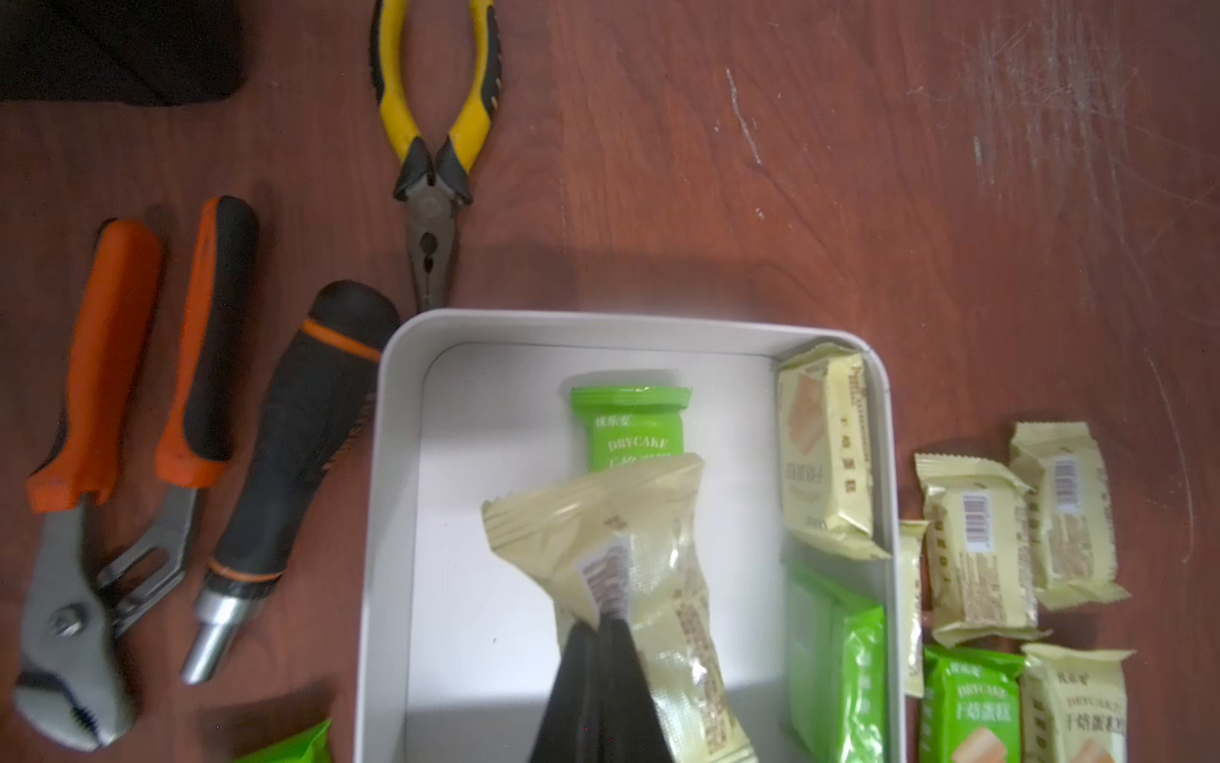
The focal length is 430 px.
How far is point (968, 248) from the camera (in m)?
0.24
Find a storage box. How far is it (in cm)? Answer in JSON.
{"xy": [480, 433], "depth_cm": 19.7}
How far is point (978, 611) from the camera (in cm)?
20.6
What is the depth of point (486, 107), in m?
0.20
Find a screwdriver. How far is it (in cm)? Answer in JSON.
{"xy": [319, 393], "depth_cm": 16.1}
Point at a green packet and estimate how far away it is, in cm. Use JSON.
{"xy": [633, 417], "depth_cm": 18.8}
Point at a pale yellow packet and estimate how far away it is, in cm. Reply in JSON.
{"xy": [1057, 454], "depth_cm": 22.2}
